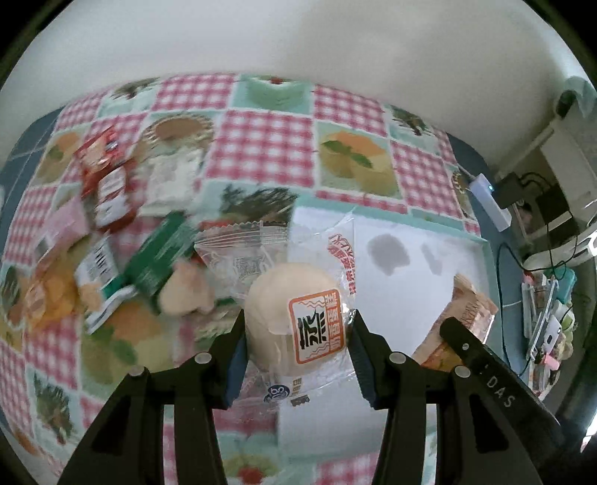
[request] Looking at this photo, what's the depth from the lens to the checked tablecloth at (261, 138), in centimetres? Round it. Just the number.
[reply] 26
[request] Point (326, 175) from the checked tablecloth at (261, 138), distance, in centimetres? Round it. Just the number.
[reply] 9
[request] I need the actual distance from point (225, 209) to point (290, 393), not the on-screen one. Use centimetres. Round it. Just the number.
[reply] 18
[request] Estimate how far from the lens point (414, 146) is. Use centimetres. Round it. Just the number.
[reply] 32
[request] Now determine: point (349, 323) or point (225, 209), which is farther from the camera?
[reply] point (225, 209)
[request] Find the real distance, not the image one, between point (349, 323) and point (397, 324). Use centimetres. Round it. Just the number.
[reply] 14
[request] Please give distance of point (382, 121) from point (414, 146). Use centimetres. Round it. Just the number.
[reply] 7
